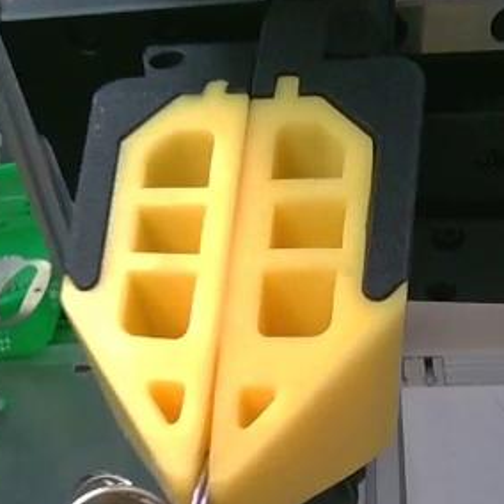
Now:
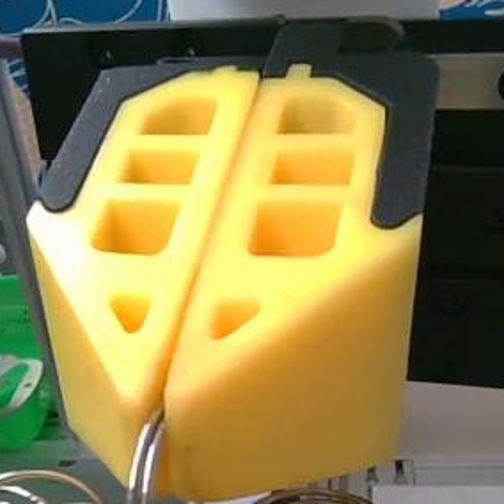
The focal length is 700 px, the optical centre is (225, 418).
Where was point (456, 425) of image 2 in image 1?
[489, 318]
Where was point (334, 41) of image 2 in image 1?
moved
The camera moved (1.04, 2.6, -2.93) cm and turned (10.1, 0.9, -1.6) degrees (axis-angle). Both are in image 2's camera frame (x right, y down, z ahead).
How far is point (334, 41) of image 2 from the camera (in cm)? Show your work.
In image 1: it moved, so can't triangulate
Estimated depth ≈ 10.7 cm
